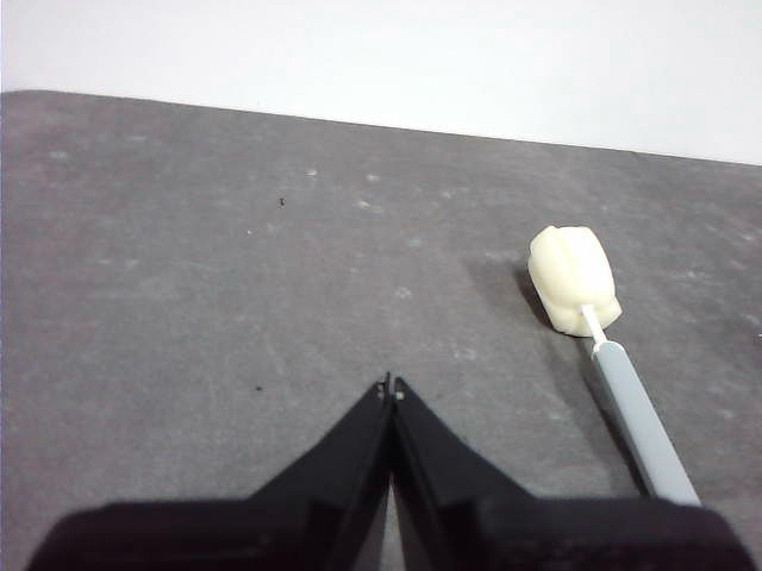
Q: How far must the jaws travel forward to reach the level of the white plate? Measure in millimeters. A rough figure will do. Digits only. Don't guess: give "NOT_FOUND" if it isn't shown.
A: NOT_FOUND
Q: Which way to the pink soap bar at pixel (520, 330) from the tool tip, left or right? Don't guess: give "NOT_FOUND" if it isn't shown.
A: NOT_FOUND
